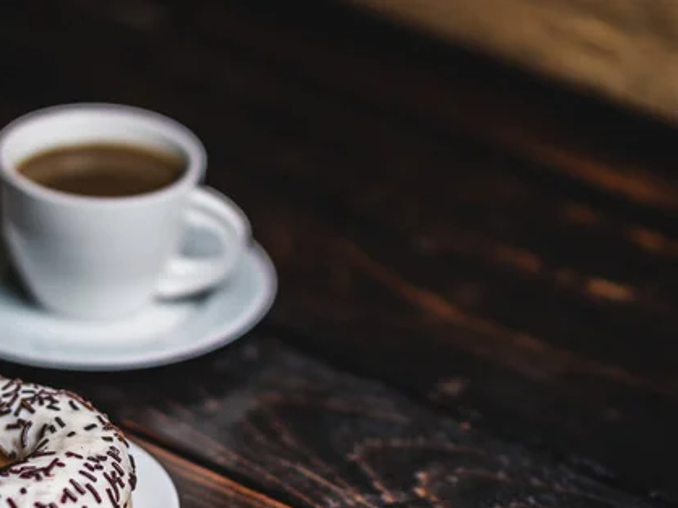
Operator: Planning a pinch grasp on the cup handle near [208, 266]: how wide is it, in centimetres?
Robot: 2.5 cm
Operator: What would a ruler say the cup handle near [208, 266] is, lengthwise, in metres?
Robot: 0.043 m
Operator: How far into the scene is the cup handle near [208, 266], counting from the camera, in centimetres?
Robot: 79.4 cm
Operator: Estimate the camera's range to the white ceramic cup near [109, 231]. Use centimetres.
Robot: 75.9 cm
